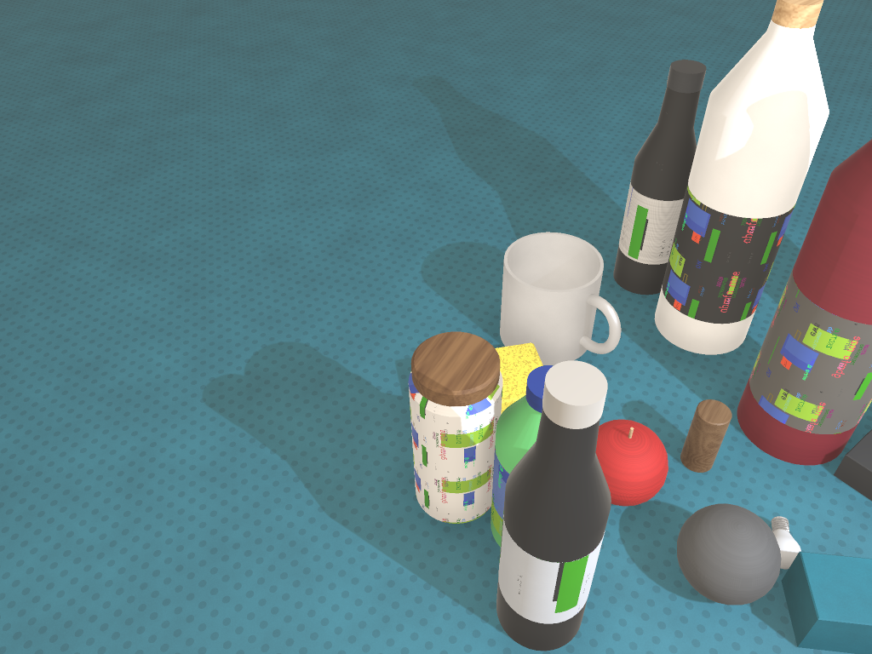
The distance between the camera and point (582, 406) comes out to 336 millimetres.
Comparing how far the jar at (455, 424) and the bottle at (744, 185) are from the camera, the farther is the bottle.
Between the mug at (554, 311) and point (559, 348), the distance is 47 millimetres.
The mug at (554, 311) lies at roughly 632 millimetres from the camera.
Point (449, 269) lies at roughly 789 millimetres from the camera.
